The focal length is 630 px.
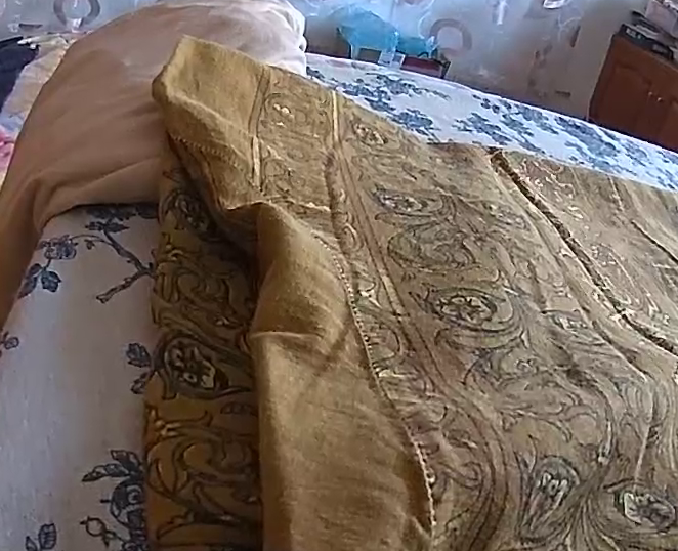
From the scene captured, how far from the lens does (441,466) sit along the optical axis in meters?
0.131

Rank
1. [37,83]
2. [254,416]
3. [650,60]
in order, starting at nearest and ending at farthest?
[254,416], [37,83], [650,60]

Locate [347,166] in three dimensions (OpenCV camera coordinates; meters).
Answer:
(0.004, -0.044, 0.251)

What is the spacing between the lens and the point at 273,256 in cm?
17.6

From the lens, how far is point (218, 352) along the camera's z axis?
0.536ft

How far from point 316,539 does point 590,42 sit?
2.471 m

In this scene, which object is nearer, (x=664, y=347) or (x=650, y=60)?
(x=664, y=347)

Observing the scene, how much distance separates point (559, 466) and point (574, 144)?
1.154 ft

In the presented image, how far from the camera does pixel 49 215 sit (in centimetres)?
21.8

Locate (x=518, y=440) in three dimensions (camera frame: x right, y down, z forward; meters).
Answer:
(0.044, 0.039, 0.146)

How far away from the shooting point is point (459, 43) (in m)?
2.116

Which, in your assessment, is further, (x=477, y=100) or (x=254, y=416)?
(x=477, y=100)

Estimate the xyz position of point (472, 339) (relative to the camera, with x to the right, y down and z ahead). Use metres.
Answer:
(0.038, 0.018, 0.178)

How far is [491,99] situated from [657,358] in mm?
315

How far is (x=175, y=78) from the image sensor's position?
0.780ft

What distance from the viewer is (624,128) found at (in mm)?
2141

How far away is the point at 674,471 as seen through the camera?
158 mm

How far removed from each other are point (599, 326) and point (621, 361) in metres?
0.020

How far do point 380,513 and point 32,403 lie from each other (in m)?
0.092

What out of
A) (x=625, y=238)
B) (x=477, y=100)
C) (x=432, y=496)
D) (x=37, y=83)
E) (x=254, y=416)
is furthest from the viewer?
(x=37, y=83)

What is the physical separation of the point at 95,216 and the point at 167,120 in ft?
0.144

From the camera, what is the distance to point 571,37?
7.008 feet

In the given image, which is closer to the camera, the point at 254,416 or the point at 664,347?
the point at 254,416
